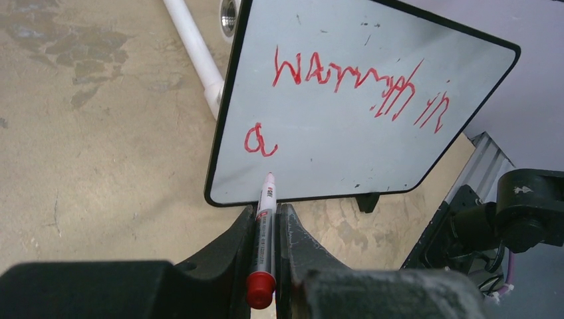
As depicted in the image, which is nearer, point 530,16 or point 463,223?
point 463,223

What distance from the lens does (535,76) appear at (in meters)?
0.518

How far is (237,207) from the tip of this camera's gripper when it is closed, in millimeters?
170

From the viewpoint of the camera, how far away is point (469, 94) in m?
0.306

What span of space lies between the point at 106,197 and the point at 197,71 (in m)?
0.176

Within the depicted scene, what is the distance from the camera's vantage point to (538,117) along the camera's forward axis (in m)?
0.544

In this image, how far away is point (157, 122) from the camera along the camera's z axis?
311 millimetres

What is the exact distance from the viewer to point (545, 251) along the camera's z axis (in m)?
0.538

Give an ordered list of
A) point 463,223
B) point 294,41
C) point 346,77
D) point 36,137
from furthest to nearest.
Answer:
1. point 463,223
2. point 36,137
3. point 346,77
4. point 294,41

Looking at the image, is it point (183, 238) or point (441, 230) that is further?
point (441, 230)

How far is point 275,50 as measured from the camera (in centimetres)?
19.5

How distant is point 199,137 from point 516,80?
592mm

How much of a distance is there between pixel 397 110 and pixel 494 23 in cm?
41.6

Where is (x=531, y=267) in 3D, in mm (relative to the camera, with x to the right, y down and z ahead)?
(432, 186, 497)

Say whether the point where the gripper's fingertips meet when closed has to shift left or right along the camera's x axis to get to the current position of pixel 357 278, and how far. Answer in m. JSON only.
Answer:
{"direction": "right", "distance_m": 0.016}

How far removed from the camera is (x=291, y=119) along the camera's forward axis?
0.241 m

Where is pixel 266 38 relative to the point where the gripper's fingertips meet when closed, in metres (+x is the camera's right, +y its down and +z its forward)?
(-0.005, -0.106, 0.039)

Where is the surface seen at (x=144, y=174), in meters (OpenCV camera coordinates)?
(-0.141, 0.012, 0.282)

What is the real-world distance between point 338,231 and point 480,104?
221mm

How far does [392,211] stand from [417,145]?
0.389ft

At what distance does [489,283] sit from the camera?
421 mm

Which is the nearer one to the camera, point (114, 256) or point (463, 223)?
point (114, 256)

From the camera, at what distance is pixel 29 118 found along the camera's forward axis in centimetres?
25.8

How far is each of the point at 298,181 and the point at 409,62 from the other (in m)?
0.153

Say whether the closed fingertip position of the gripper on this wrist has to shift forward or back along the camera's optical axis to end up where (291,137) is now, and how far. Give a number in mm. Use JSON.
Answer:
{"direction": "forward", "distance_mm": 107}

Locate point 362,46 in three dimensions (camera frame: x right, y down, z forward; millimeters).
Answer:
(58, -89, 219)

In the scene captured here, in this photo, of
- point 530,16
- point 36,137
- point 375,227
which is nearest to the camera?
point 36,137
